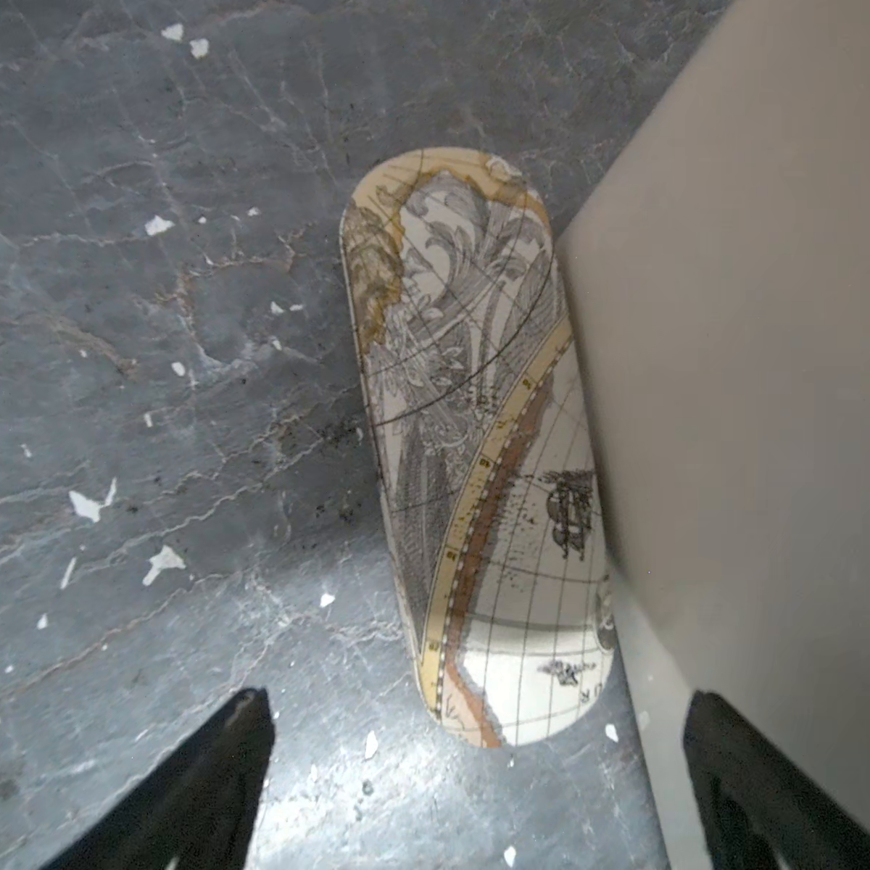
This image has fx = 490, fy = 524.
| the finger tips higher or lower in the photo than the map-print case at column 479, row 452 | lower |
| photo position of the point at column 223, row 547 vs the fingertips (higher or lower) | higher |
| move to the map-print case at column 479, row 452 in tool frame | left by 0 cm / up by 3 cm / forward by 5 cm |
